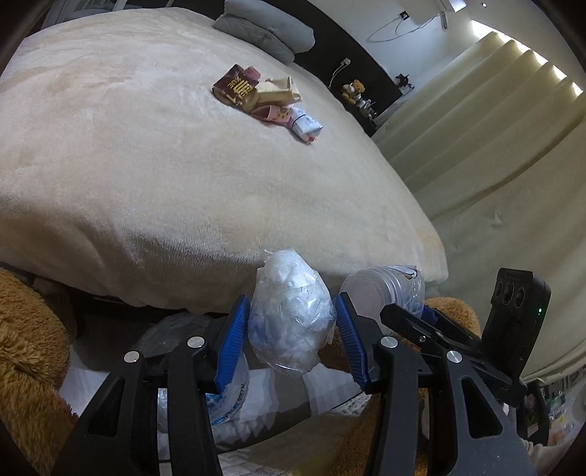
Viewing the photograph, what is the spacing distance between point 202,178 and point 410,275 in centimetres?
21.3

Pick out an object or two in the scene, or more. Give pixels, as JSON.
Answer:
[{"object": "crumpled clear plastic bag", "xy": [289, 315]}]

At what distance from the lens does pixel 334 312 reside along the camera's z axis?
112mm

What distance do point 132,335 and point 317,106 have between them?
0.894 metres

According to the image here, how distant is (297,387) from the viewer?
62.6cm

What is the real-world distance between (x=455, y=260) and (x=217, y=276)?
4.608 feet

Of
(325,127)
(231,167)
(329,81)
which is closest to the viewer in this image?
(231,167)

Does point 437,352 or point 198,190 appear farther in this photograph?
point 198,190

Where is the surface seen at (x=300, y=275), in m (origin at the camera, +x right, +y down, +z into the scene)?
(0.003, 0.014, 0.103)

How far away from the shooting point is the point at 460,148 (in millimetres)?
1288

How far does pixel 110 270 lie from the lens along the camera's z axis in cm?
15.3

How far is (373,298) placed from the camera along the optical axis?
0.172 meters

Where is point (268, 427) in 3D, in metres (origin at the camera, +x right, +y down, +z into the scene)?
(-0.073, 0.522, 0.488)

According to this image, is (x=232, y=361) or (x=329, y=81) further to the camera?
(x=329, y=81)

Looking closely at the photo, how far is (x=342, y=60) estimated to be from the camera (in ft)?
5.118

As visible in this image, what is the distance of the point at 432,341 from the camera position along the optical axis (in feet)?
0.415

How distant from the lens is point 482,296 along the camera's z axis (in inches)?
38.48

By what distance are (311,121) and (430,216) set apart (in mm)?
1354
